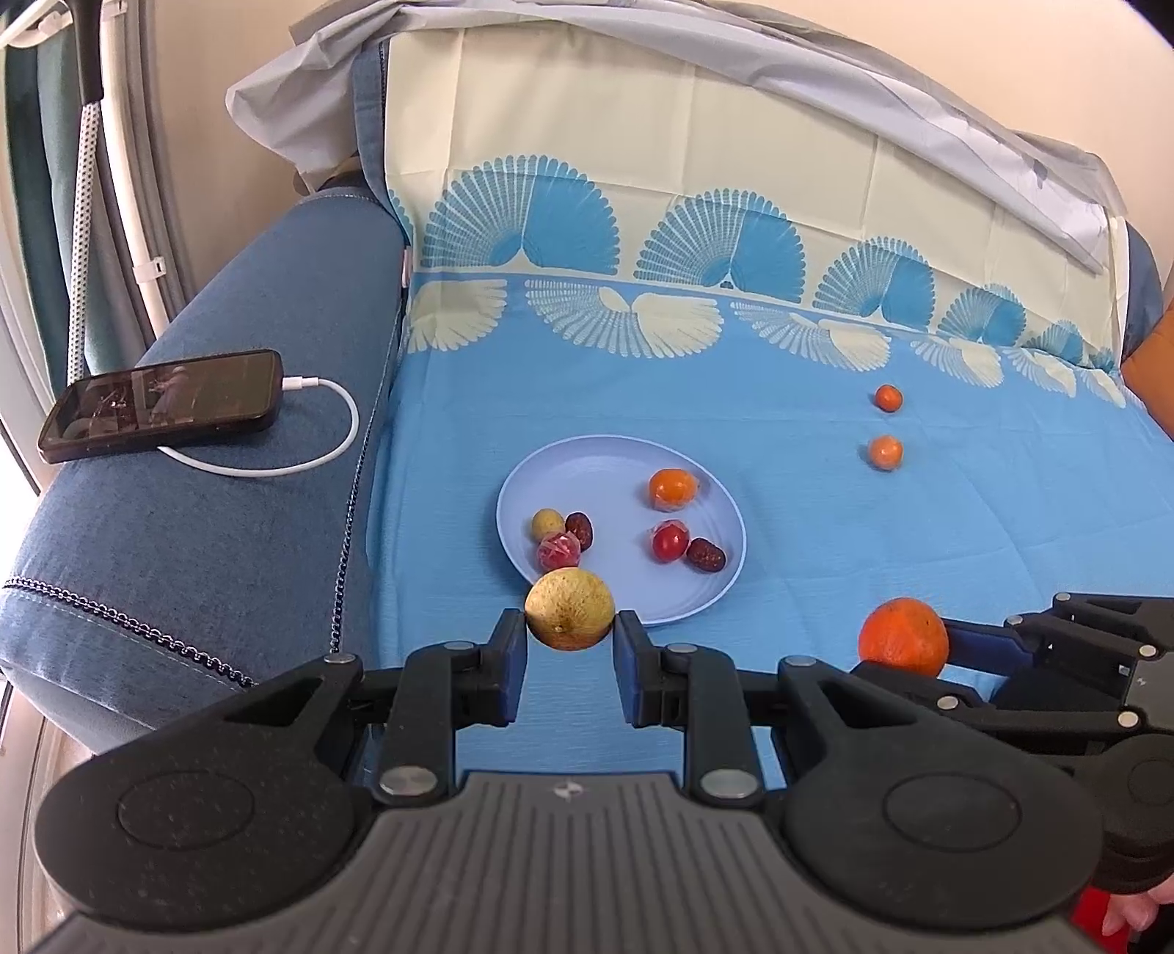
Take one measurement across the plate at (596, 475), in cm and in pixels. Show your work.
Actual size ≈ 20.1 cm
Edge pixels: (506, 480), (741, 567)
Apparent size = √((741 − 506)² + (567 − 480)²) = 251 px
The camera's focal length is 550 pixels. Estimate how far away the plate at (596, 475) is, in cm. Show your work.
Distance = focal length × actual size / apparent size = 550 × 20.1 / 251 = 44.0 cm
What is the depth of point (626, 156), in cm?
62.6
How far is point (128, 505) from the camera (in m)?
0.207
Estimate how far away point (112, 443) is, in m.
0.219
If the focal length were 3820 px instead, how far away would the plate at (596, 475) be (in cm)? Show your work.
Distance = focal length × actual size / apparent size = 3820 × 20.1 / 251 = 305.9 cm
